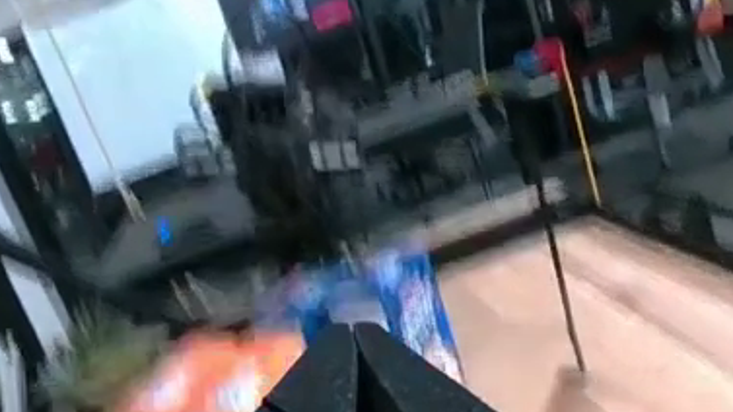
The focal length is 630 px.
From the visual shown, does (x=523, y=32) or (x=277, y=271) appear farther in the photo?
(x=523, y=32)

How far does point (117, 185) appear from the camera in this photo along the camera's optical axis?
3.343m

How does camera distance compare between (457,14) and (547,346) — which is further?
(457,14)

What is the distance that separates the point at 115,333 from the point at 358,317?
461 mm

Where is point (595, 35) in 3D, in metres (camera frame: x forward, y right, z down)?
(2.407, 0.817, -0.611)

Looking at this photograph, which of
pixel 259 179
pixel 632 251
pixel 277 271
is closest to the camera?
pixel 259 179

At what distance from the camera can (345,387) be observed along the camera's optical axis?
0.255 feet

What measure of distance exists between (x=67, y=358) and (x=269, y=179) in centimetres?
31.4

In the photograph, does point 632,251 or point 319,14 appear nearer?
point 632,251

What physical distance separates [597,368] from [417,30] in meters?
3.368

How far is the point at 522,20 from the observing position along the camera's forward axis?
3.609m

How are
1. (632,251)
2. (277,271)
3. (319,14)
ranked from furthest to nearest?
(319,14)
(277,271)
(632,251)

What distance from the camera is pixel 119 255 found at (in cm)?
125.4

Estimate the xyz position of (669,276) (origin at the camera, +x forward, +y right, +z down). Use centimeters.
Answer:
(63.6, 28.9, 6.9)

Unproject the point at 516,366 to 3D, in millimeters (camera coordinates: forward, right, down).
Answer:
(479, 110, 120)

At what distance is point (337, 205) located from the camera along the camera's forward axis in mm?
689

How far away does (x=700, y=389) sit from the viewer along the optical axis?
0.464 metres

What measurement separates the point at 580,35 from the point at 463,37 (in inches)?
50.50

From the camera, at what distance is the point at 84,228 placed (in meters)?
3.441

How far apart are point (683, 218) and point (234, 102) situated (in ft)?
1.641

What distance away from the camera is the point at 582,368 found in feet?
1.733

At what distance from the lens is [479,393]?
45.9 cm

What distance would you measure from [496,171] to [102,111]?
217.0 centimetres
